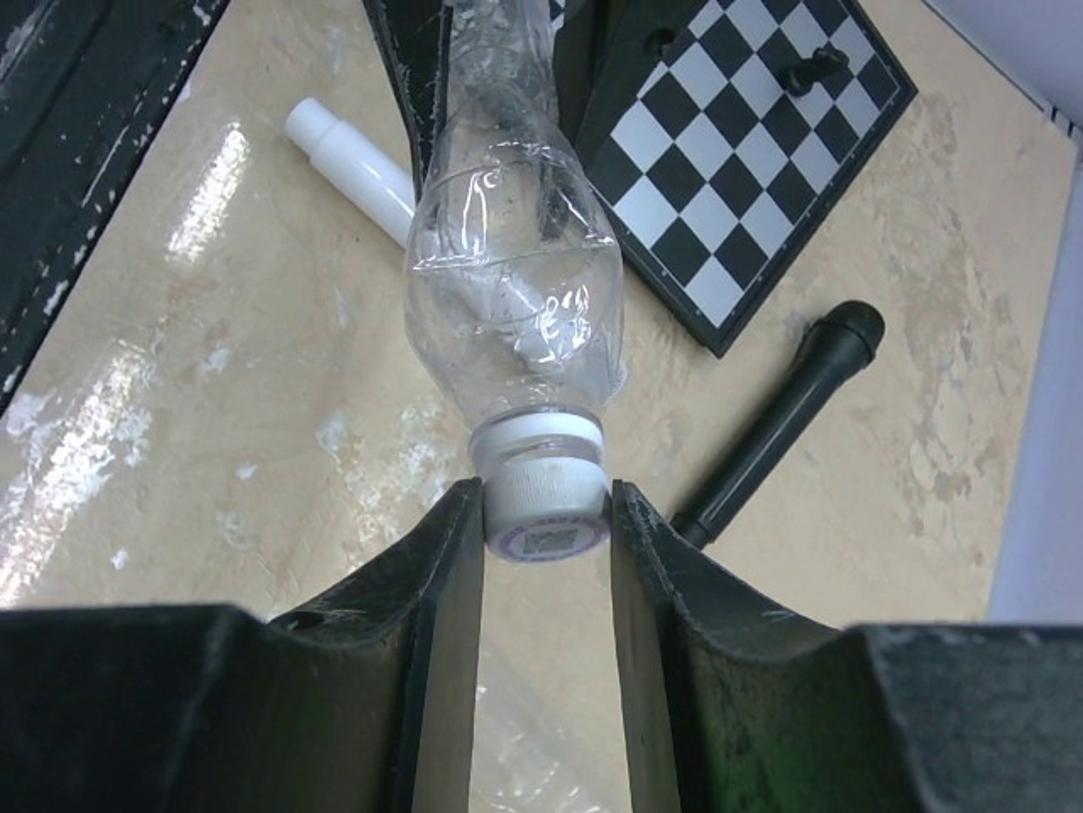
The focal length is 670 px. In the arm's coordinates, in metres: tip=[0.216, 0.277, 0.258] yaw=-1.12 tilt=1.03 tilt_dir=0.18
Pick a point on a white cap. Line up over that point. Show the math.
White cap: pixel (544, 503)
Spot straight below the gripper: (548, 496)
Error right in the picture ~ -0.007 m
Error up in the picture ~ -0.001 m
Picture right, in the arm's axes = (cos(yaw), sin(yaw)) = (cos(-1.12), sin(-1.12)) = (0.436, -0.900)
Picture up, in the arm's axes = (-sin(yaw), cos(yaw)) = (0.900, 0.436)
Move = error right * picture right + error up * picture up = -0.007 * (0.436, -0.900) + (-0.001) * (0.900, 0.436) = (-0.004, 0.006) m
Goal = tip + move = (0.216, 0.277) + (-0.004, 0.006) = (0.212, 0.283) m
Length of the move = sqrt((-0.004)**2 + 0.006**2) = 0.007 m
Lined up already (within 0.02 m)? 0.007 < 0.02, so yes
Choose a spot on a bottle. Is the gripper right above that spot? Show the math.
Bottle: pixel (513, 253)
Spot straight below the gripper: (548, 496)
Error right in the picture ~ -0.005 m
Error up in the picture ~ 0.058 m
Picture right, in the arm's axes = (cos(yaw), sin(yaw)) = (cos(-1.12), sin(-1.12)) = (0.436, -0.900)
Picture up, in the arm's axes = (-sin(yaw), cos(yaw)) = (0.900, 0.436)
Move = error right * picture right + error up * picture up = -0.005 * (0.436, -0.900) + 0.058 * (0.900, 0.436) = (0.050, 0.030) m
Goal = tip + move = (0.216, 0.277) + (0.050, 0.030) = (0.266, 0.307) m
Length of the move = sqrt(0.050**2 + 0.030**2) = 0.058 m
Lined up (within 0.02 m)? 0.058 >= 0.02, so no
